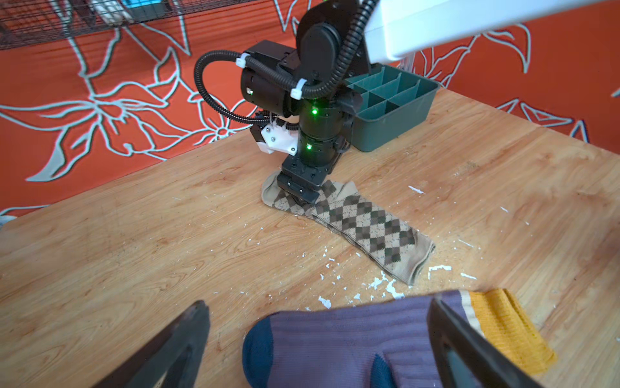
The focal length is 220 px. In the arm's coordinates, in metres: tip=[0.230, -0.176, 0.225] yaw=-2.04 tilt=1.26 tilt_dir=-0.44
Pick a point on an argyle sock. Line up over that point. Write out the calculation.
Argyle sock: at (388, 240)
Spot straight below the gripper: (330, 380)
Offset right in the image ≈ 0.101 m
Offset up in the image ≈ 0.157 m
Image right, in the arm's axes = (cos(yaw), sin(yaw)) = (cos(-2.04), sin(-2.04)) = (-0.452, -0.892)
Image up, in the arm's axes = (-sin(yaw), cos(yaw)) = (0.892, -0.452)
Move = offset right * image right + offset up * image up = 0.101 * (-0.452, -0.892) + 0.157 * (0.892, -0.452) = (0.094, -0.161) m
Goal = tip + move = (0.230, -0.176) + (0.094, -0.161) = (0.324, -0.337) m
Distance to move = sqrt(0.094^2 + (-0.161)^2) = 0.186 m
Lined up already (within 0.02 m)? 0.186 >= 0.02, so no
